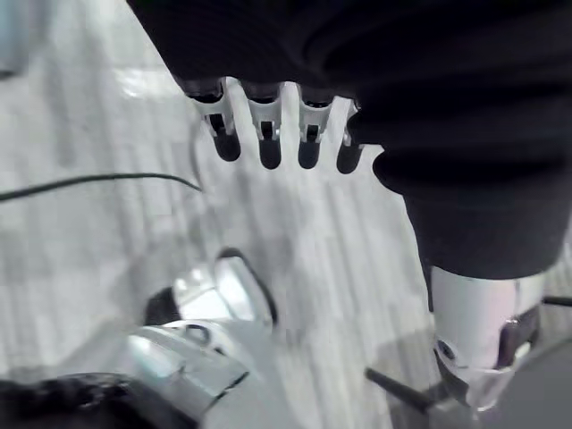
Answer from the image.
Operator: How far is it from the surface at (457, 311) over to the surface at (521, 352)?
A. 32 mm
B. 15 mm
C. 65 mm
D. 8 mm
Robot: A
Operator: Is the surface at (451, 338) in excess of 60 mm from the lens?
A. No
B. Yes
Robot: B
Operator: Does the camera see the surface at (286, 217) at a greater distance than the surface at (408, 267)?
A. No
B. Yes
Robot: A
Operator: Depth to the surface at (26, 351), please.
A. 725 mm
B. 466 mm
Robot: B
Operator: Which one is deeper in the image, the surface at (535, 258) or the surface at (521, 352)?
A. the surface at (535, 258)
B. the surface at (521, 352)
Robot: B
Operator: Would you say the surface at (457, 311) sits under 50 mm away from the camera?
A. No
B. Yes
Robot: A
Operator: Could you tell me how far apart the surface at (26, 351) and the surface at (535, 258) really are?
A. 392 mm
B. 695 mm
Robot: B
